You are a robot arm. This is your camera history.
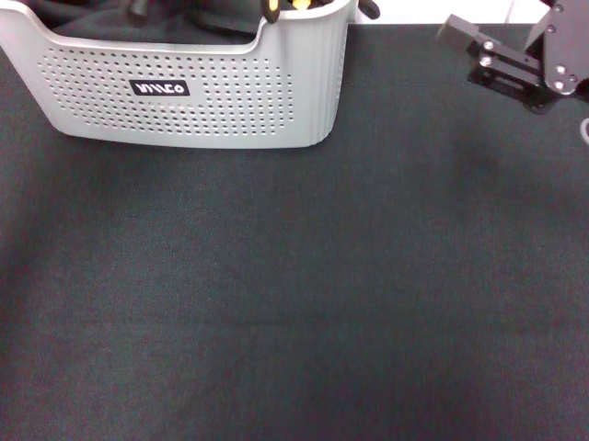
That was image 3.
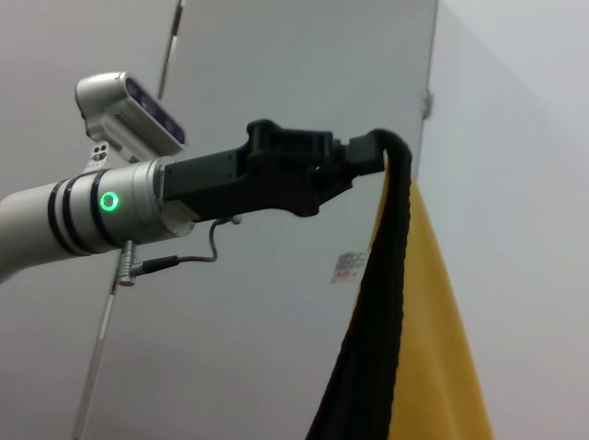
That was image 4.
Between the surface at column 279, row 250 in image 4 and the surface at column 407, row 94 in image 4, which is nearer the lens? The surface at column 279, row 250 in image 4
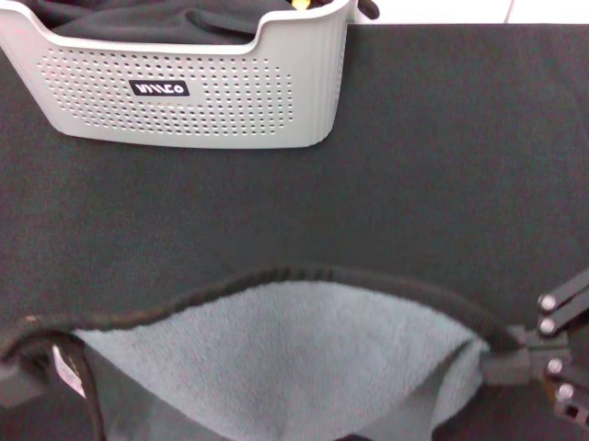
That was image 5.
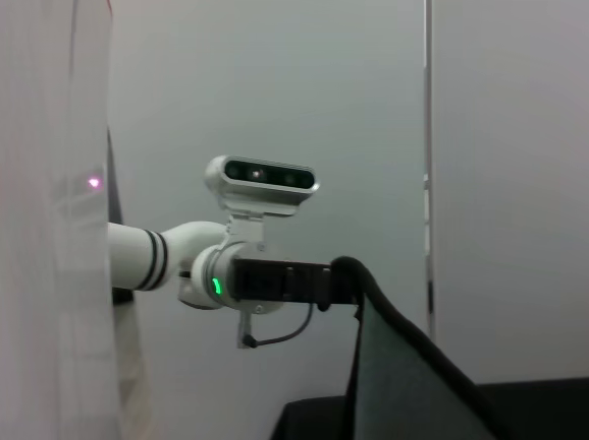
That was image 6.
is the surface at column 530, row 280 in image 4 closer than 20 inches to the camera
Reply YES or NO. NO
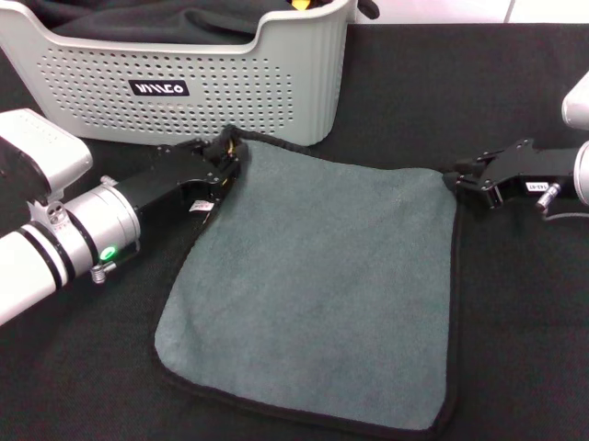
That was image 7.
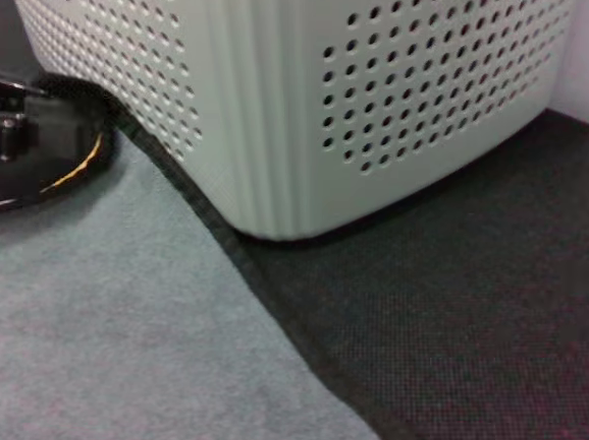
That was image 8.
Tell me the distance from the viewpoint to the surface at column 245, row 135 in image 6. 28.9 inches
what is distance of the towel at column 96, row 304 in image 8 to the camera 11.0 inches
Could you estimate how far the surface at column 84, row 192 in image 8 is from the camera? 13.4 inches
